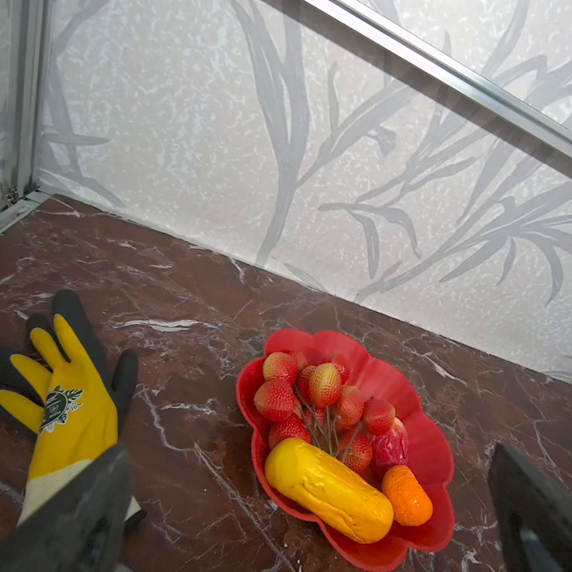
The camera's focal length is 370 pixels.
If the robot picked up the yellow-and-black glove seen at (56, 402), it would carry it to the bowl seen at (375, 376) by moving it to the right in the frame.
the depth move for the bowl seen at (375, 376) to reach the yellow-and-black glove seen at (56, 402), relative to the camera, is closer
